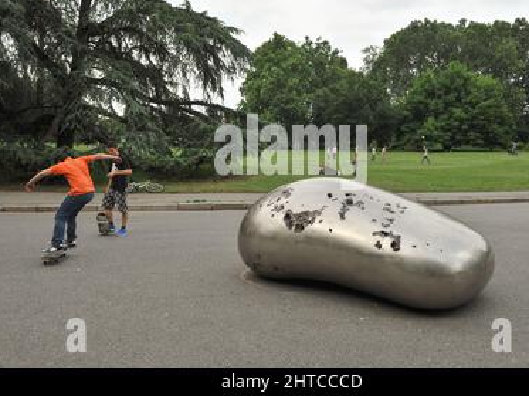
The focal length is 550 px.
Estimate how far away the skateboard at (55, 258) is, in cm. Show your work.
Endpoints: (41, 258), (66, 256)
Real size ≈ 34.2 cm
Size in pixels = √((66 - 41)² + (258 - 256)²) = 25 px
Depth = focal length × real size / size in pixels = 550 × 34.2 / 25 = 752.4 cm
